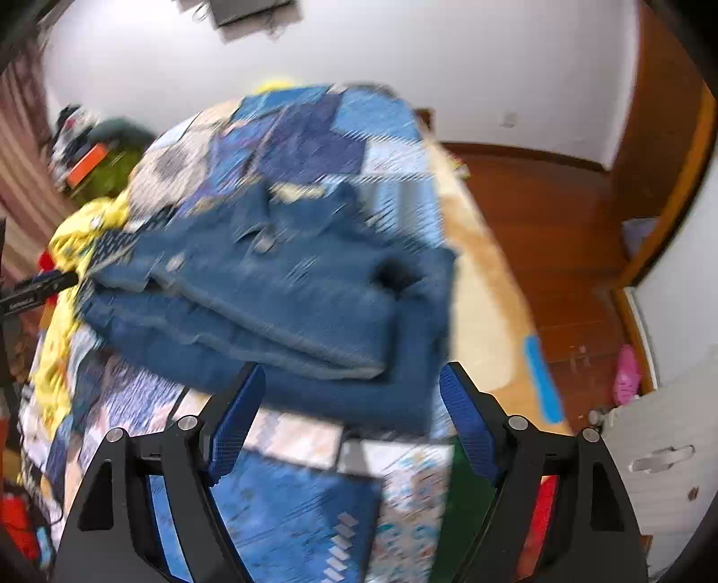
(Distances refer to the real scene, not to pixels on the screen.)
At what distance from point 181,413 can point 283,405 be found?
110mm

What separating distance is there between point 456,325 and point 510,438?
0.181 meters

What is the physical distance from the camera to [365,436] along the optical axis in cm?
19.3

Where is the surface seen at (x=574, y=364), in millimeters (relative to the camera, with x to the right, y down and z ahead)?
(727, 219, 658)

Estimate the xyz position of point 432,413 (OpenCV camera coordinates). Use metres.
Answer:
(0.063, 0.089, 0.192)

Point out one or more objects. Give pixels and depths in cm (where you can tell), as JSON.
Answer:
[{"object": "jacket", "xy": [292, 305]}, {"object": "wooden floor", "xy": [560, 233], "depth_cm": 95.3}]

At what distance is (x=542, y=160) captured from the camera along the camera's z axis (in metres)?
1.268

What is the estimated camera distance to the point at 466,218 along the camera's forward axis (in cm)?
33.5

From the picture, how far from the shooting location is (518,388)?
8.20 inches

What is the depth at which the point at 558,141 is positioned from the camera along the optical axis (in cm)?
113.7

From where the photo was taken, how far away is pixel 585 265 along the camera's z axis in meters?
0.845

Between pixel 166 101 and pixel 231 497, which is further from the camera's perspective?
pixel 166 101

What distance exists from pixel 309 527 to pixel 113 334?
333mm

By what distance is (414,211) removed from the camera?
1.105 ft

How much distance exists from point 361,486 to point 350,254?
0.226 meters

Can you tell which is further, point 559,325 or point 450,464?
point 559,325

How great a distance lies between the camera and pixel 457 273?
269 mm

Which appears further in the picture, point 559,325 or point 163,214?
point 559,325
